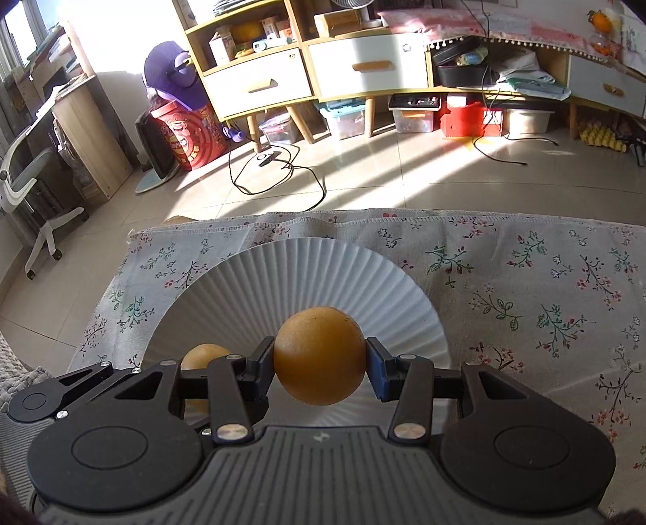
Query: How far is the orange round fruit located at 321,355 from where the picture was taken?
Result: About 10.1 cm
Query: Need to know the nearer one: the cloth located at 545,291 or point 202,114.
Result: The cloth located at 545,291
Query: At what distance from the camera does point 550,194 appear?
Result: About 51.5 cm
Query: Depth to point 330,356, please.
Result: About 10.1 cm
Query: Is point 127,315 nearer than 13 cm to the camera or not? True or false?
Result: False
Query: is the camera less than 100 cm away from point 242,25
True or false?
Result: True
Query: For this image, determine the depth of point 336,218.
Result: About 22.6 cm
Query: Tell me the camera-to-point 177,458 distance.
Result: About 4.4 cm
